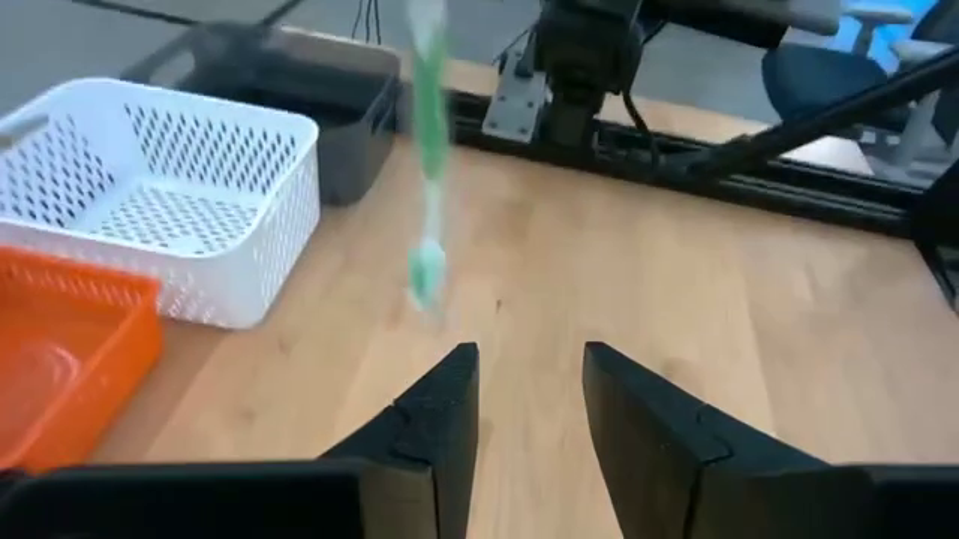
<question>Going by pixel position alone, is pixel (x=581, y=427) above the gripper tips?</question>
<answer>No.</answer>
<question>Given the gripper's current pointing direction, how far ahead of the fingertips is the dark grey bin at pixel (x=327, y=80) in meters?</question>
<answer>0.404 m more.</answer>
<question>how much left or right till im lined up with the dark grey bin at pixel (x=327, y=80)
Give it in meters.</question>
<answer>Probably 0.162 m to the left.</answer>
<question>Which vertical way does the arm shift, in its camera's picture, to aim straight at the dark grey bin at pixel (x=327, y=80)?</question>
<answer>Up in the wrist-cam view.</answer>
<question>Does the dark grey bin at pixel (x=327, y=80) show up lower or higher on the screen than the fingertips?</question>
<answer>The dark grey bin at pixel (x=327, y=80) is higher in the shot.</answer>
